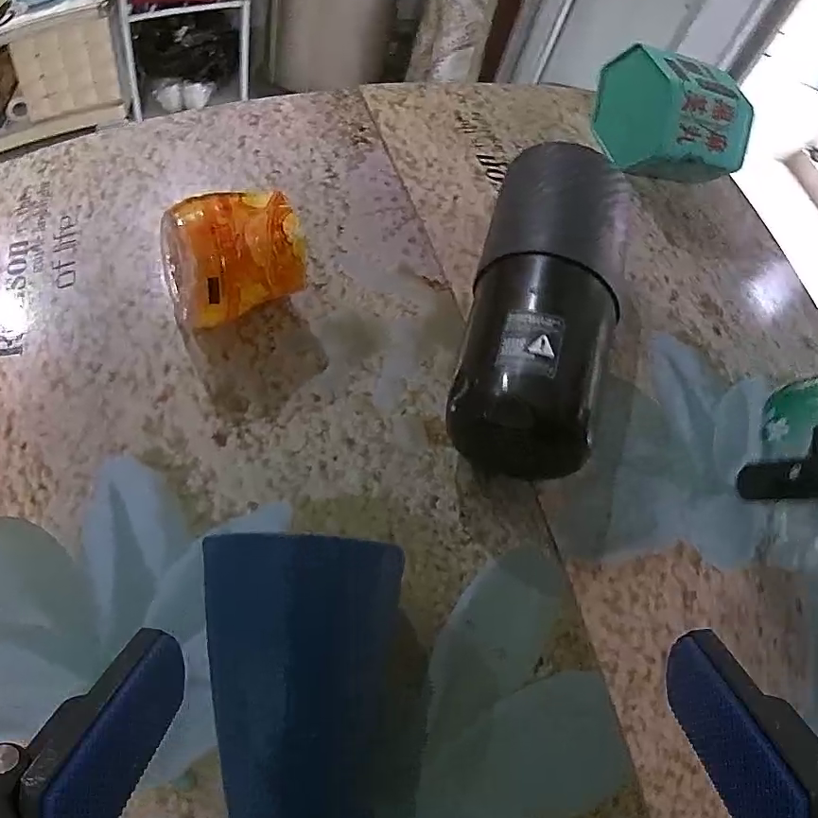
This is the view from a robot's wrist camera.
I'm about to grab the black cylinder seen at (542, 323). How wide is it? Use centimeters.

Around 6.6 centimeters, I'd say.

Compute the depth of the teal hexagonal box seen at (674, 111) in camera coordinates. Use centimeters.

I'd estimate 31.4 centimeters.

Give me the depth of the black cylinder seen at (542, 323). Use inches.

9.0 inches or so.

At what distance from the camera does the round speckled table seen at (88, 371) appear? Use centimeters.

It's 25.1 centimeters away.

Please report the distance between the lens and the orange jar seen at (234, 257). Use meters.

Roughly 0.227 meters from the viewpoint.

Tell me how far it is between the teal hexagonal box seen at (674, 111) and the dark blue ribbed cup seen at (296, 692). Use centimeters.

I get 40.1 centimeters.

